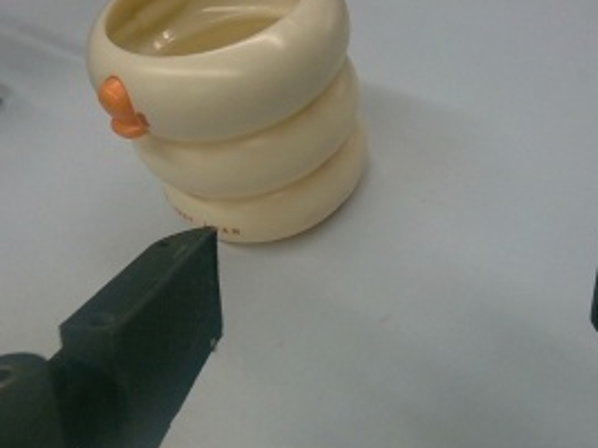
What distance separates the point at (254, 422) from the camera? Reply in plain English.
19cm.

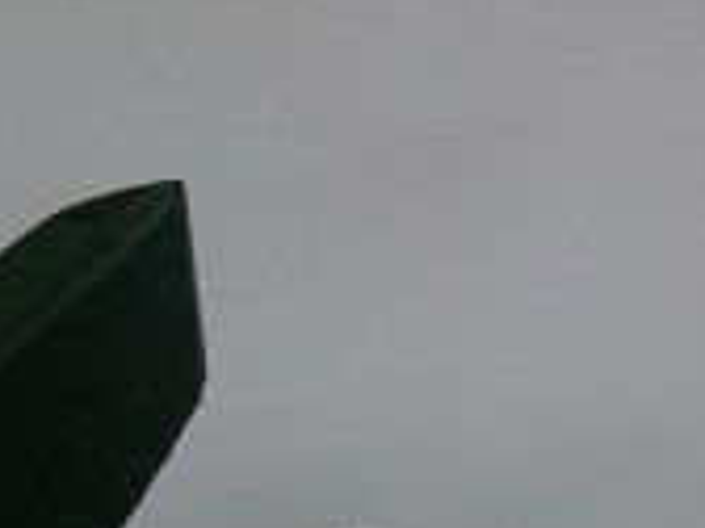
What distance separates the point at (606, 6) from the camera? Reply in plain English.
36cm.

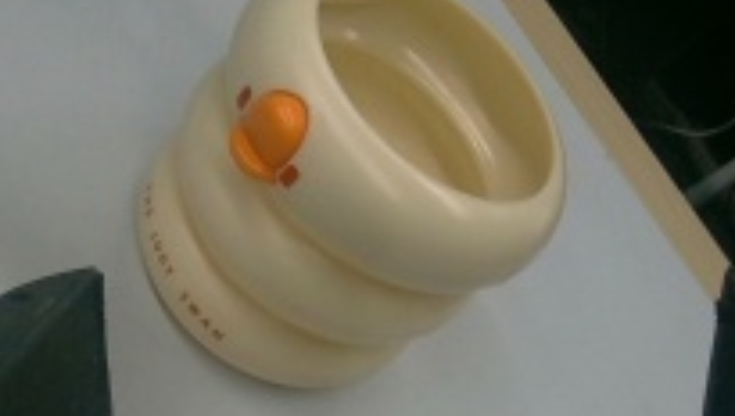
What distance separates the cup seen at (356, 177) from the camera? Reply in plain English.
17cm.

